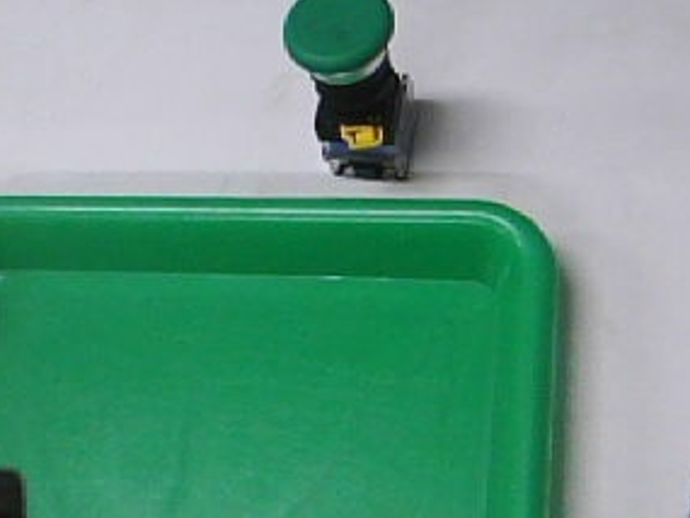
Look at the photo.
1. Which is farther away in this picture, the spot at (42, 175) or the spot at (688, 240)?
The spot at (42, 175)
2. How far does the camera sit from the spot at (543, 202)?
17.3 in
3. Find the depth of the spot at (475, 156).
17.9 in
